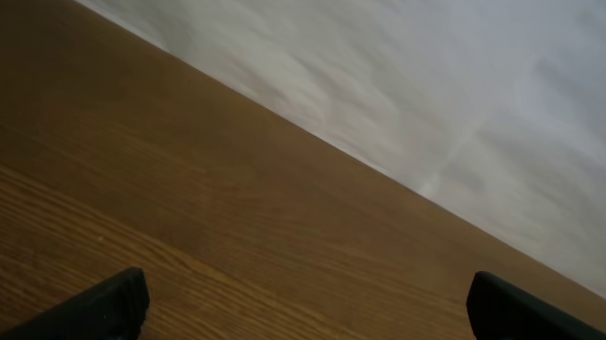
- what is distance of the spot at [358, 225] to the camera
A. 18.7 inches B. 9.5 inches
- A. 18.7 inches
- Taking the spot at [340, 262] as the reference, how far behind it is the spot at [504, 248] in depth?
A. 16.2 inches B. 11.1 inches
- B. 11.1 inches
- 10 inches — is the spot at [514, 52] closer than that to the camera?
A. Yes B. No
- B. No
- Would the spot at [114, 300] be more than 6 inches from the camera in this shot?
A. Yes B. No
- B. No
